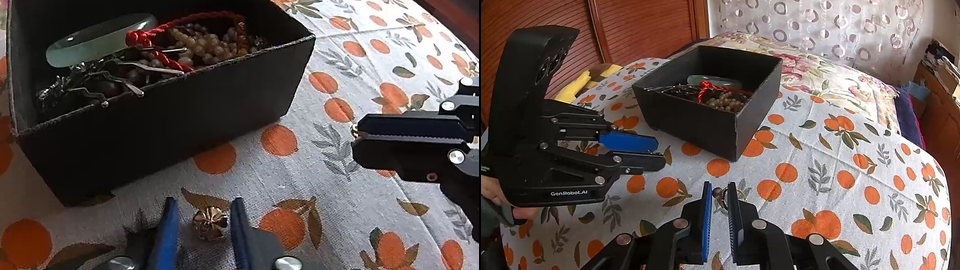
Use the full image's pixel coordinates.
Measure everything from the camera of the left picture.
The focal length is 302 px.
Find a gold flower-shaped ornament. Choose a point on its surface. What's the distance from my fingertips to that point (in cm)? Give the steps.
Where the fingertips would meet: at (203, 211), depth ≈ 13.1 cm
Gold flower-shaped ornament: at (209, 224), depth ≈ 12.1 cm
Ahead = object depth − fingertip depth = 12.1 − 13.1 = -1.0 cm
Right of the fingertips ≈ 0.2 cm
Down from the fingertips ≈ 0.3 cm
Distance = √(ahead² + right² + down²) = √((-1.0)² + 0.2² + 0.3²) = 1.1 cm
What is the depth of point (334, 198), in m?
0.14
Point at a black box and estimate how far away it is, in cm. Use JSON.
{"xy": [157, 112], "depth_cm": 10.7}
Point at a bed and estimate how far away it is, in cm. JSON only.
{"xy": [304, 181], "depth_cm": 14.5}
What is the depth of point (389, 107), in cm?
18.2
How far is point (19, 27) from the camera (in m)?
0.14
